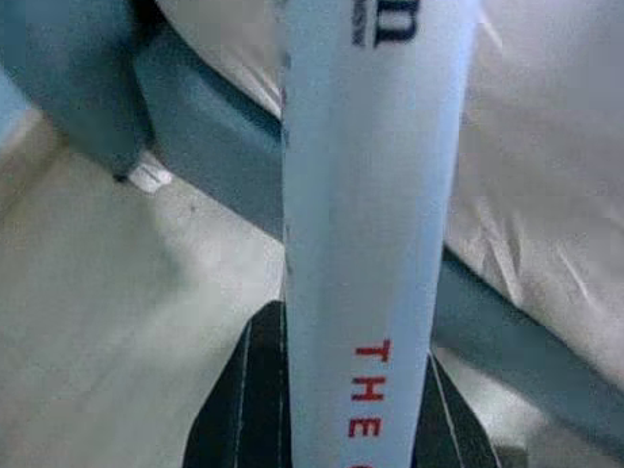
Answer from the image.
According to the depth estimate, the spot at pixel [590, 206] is 12 in from the camera.
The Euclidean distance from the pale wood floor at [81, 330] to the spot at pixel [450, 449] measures 29 in.
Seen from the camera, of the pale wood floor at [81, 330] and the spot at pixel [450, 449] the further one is the pale wood floor at [81, 330].
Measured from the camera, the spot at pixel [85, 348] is 28 in away.
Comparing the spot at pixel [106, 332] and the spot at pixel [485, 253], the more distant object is the spot at pixel [106, 332].
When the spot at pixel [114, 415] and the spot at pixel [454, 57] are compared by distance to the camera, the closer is the spot at pixel [454, 57].
